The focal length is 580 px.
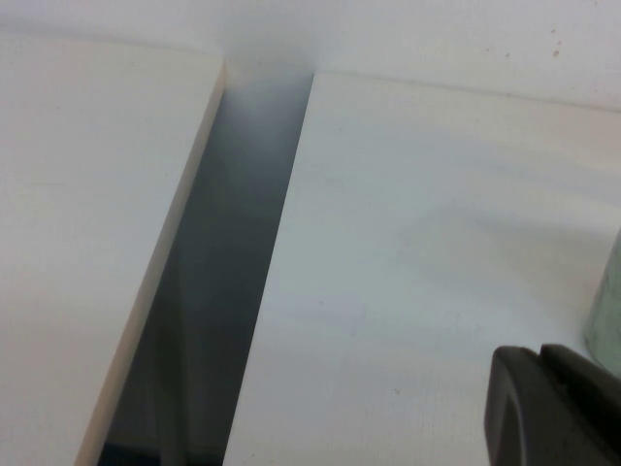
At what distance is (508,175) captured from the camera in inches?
19.29

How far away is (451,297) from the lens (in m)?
0.371

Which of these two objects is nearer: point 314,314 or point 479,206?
point 314,314

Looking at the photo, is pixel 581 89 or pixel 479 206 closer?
pixel 479 206

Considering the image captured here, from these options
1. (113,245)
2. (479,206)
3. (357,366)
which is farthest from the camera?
(479,206)

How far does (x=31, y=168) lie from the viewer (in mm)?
442

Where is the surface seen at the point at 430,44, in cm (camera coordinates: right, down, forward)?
(12.2, -19.4, 58.3)

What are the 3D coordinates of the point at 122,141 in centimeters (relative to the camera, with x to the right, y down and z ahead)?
(-15.1, -8.2, 48.4)

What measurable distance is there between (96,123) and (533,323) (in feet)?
1.237

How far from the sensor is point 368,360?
1.075ft

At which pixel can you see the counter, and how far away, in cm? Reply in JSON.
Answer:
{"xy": [408, 272], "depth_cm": 38.6}

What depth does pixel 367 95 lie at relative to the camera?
58.4cm

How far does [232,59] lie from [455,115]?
0.784ft

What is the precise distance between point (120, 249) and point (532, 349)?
261 millimetres

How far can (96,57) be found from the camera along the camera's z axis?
0.598 metres

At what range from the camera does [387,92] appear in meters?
0.593

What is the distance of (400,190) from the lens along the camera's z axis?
0.460 m

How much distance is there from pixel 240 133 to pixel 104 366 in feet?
1.335
